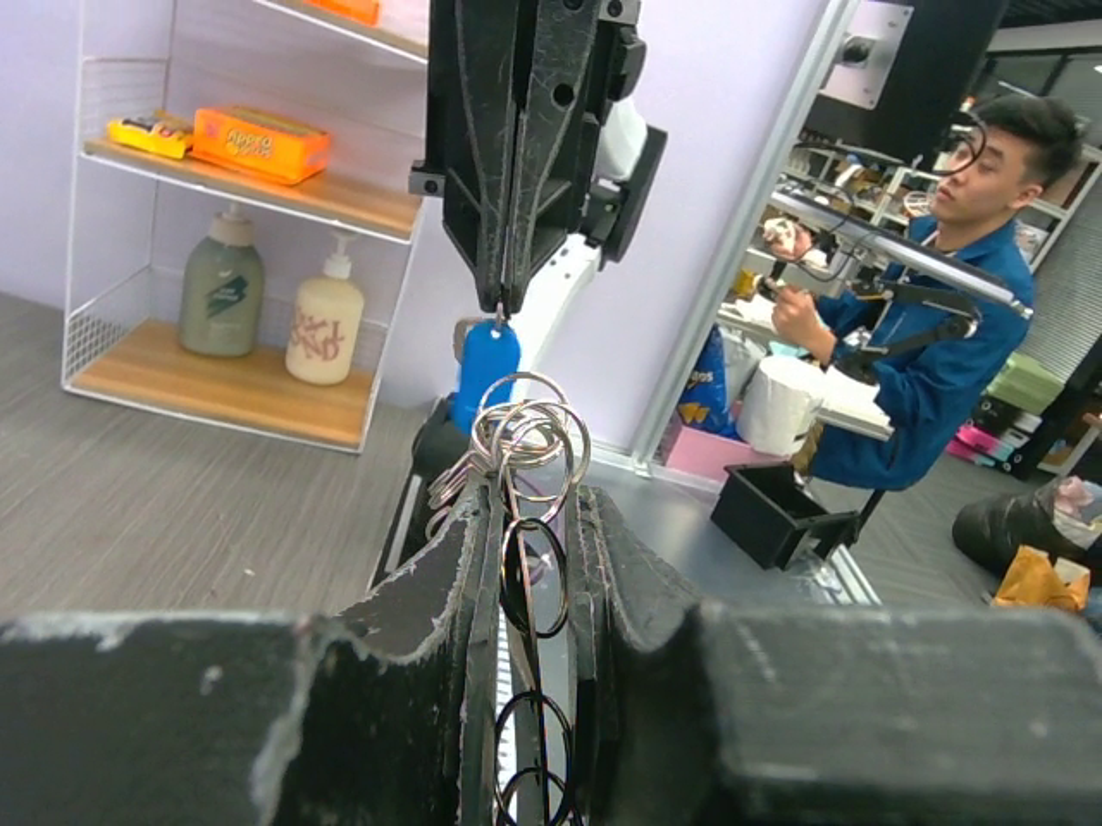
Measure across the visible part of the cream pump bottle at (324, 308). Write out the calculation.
Actual size ≈ 7.4 cm
Edges: (297, 302), (361, 316)
Size in pixels = √((361 - 297)² + (316 - 302)²) = 66 px
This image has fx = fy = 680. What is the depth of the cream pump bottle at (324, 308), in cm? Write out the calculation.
Distance from the camera = focal length · actual size / size in pixels = 680 · 7.4 / 66 = 76.2 cm
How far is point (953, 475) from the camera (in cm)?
397.8
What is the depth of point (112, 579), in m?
0.500
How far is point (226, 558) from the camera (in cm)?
55.5
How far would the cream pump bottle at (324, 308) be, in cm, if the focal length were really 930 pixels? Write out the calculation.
Distance from the camera = focal length · actual size / size in pixels = 930 · 7.4 / 66 = 104.3 cm
